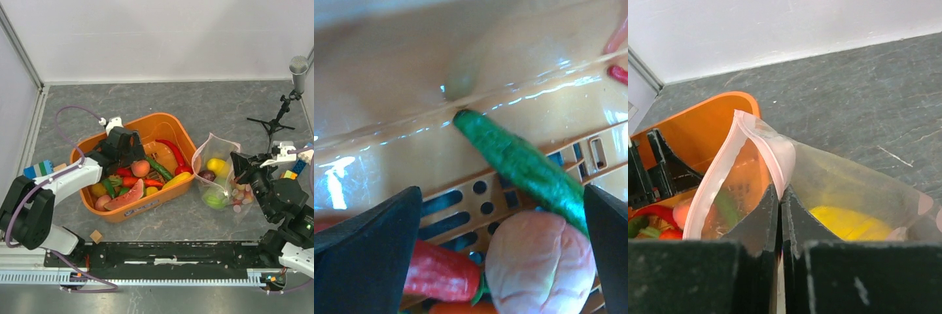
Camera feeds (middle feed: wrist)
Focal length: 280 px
Comparing the green pod @ 518,163 with the peach-coloured fruit @ 541,262, the object at greater depth is the green pod.
Along the camera's viewing axis, the surface at 408,214 is 133 mm out.
Measured point to point, the green pod @ 518,163 and the peach-coloured fruit @ 541,262 are 57 mm apart.
From the lens, the surface at 319,206 is about 180 mm away.
The distance from the camera to the surface at 559,300 is 140 mm.
Judging by eye, the surface at 327,266 is 75 mm from the camera.
Between the surface at 553,287 and the surface at 589,153, the greater distance from the camera belongs to the surface at 589,153.
The range from the camera to the surface at 439,196 is 190 mm.
